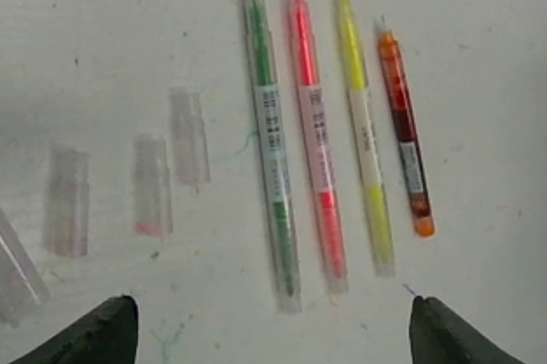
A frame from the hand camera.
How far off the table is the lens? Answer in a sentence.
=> The camera is at 8.0 inches.
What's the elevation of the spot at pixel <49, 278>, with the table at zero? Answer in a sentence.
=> It's 0.0 inches up.
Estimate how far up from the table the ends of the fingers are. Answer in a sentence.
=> The tips are 4.1 inches up.
